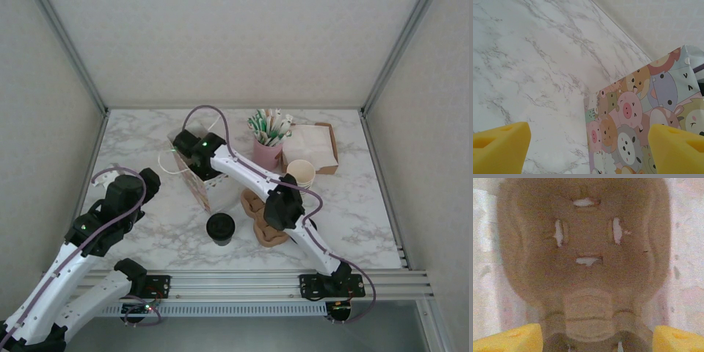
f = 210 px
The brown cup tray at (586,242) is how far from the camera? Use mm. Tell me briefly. Looks like 174 millimeters.
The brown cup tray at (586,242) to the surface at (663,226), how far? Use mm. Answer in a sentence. My estimate is 67 millimeters.
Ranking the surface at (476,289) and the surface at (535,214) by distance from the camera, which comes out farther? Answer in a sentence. The surface at (535,214) is further.
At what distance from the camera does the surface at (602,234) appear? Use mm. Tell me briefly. Roughly 173 millimeters.
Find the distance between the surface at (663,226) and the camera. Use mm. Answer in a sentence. The camera is 128 millimeters from the surface at (663,226).
